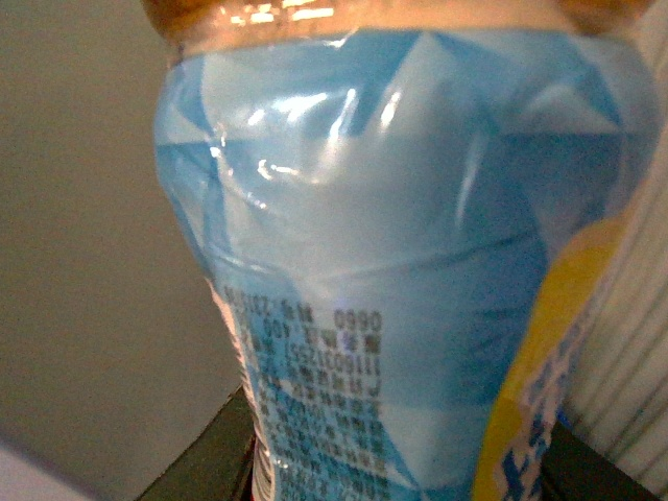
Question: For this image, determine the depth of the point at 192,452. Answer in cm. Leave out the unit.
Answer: 6.4

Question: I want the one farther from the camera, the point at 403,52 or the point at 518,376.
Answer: point at 403,52

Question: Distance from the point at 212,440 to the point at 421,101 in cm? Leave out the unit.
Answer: 8.5

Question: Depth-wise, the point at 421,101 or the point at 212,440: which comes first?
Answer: point at 212,440

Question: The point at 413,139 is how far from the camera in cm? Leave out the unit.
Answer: 9.6

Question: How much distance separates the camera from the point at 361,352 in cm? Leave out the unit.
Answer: 7.4

